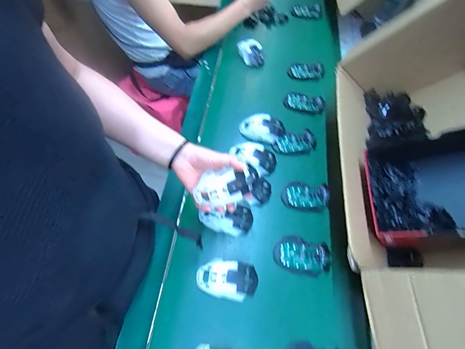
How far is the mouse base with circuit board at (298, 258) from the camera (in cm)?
50.6
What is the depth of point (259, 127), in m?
0.622
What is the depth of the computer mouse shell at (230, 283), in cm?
47.2
